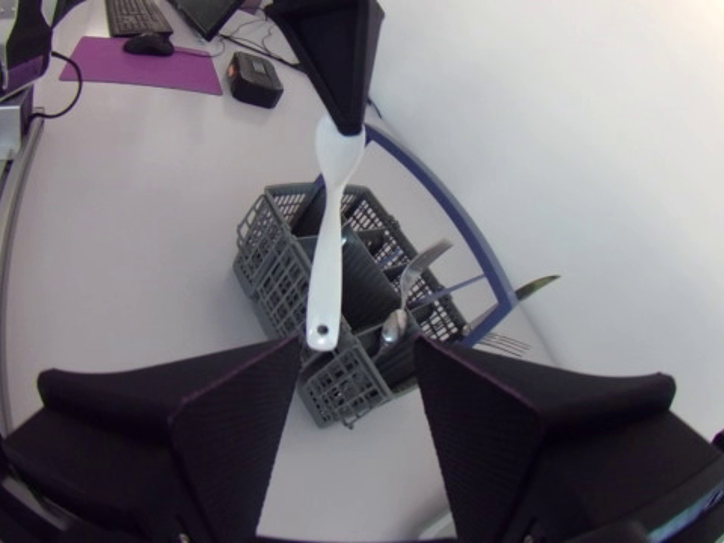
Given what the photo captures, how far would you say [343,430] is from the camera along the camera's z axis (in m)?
0.329

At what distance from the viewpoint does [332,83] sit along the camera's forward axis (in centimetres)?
14.5

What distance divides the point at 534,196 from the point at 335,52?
0.709 metres

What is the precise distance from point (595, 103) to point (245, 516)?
85.7 centimetres

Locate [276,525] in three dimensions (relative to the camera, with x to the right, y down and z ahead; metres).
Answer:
(-0.073, 0.221, 0.230)

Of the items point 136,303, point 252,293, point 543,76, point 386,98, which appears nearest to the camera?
point 136,303

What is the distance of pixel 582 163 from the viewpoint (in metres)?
0.612

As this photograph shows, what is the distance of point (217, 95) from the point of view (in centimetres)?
57.9

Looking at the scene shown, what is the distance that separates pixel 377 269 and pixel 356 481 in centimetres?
22.0

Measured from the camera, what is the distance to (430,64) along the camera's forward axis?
866 millimetres

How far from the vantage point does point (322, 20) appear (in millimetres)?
123

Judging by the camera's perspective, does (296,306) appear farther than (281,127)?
No

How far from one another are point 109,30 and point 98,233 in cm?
66.7

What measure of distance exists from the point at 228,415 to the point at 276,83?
2.408ft

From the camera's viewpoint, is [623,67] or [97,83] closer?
[97,83]

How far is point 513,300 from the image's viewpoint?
23.9cm

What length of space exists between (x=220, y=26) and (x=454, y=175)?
75.5cm

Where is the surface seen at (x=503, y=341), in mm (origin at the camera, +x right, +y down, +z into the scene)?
(264, 134, 598)

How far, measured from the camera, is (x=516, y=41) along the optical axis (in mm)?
669

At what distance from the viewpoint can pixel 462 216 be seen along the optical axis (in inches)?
10.11

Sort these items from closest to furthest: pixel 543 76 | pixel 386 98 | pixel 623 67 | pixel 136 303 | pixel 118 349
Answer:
pixel 118 349 < pixel 136 303 < pixel 623 67 < pixel 543 76 < pixel 386 98

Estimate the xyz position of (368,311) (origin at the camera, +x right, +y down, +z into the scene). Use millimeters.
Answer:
(7, 41, 349)
